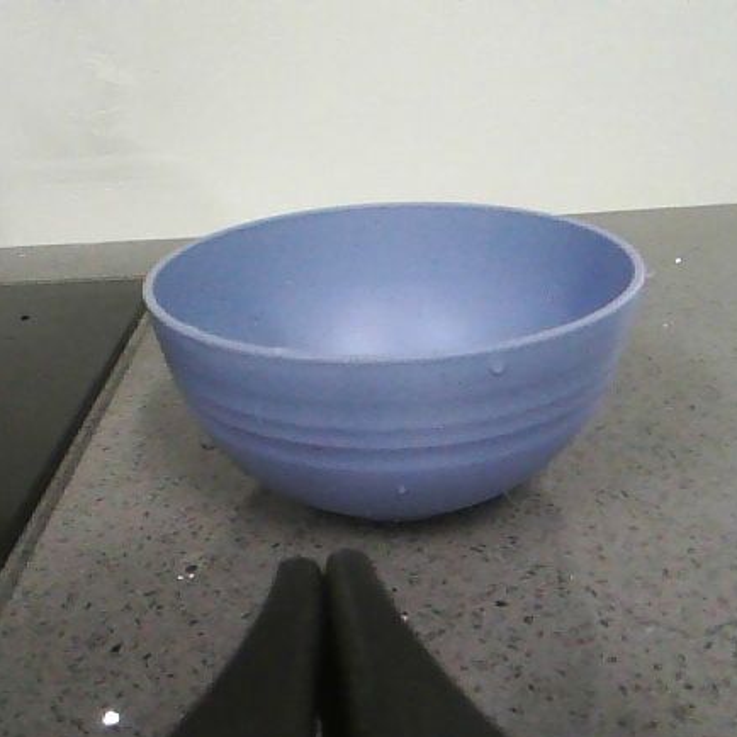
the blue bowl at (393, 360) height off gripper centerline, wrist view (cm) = up: 1.0
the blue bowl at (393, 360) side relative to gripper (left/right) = right
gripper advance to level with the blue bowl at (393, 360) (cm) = 8.2
